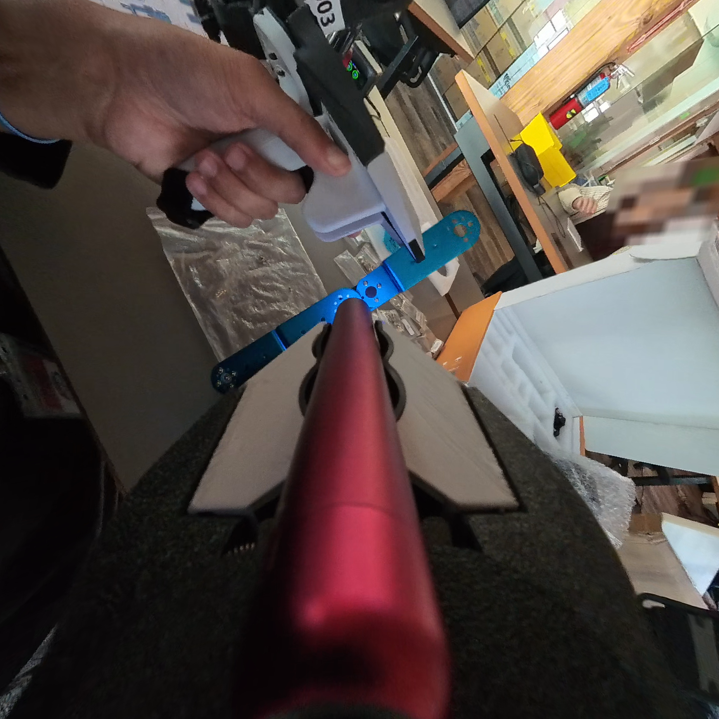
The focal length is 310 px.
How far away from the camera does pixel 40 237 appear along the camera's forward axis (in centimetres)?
24.4

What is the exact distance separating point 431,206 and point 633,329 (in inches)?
18.25

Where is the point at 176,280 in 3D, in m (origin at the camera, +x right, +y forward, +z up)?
(-0.177, 0.301, 0.077)

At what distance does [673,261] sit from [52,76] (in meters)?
0.570

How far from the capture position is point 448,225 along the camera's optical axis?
199 mm

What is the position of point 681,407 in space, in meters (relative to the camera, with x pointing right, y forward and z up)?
(0.507, 0.498, -0.075)

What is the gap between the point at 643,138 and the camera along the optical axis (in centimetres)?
456.0

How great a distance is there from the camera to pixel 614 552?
0.188ft

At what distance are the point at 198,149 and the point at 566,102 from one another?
2842mm

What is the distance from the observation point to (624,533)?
0.443m

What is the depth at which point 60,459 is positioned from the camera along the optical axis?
0.213 metres

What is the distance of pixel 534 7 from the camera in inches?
120.53

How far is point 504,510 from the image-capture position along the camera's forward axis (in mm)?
63

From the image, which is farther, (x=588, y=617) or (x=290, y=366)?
(x=290, y=366)

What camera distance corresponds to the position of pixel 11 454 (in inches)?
7.62

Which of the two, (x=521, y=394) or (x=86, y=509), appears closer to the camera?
(x=86, y=509)

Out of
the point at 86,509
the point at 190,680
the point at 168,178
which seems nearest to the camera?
the point at 190,680

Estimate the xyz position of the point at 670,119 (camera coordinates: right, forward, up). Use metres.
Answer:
(4.212, 4.255, 3.257)

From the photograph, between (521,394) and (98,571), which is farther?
(521,394)

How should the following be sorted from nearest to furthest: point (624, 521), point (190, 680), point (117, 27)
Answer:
1. point (190, 680)
2. point (117, 27)
3. point (624, 521)

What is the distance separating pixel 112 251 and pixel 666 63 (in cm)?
449.8

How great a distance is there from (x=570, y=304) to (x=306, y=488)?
595 mm

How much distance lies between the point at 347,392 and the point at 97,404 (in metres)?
0.252
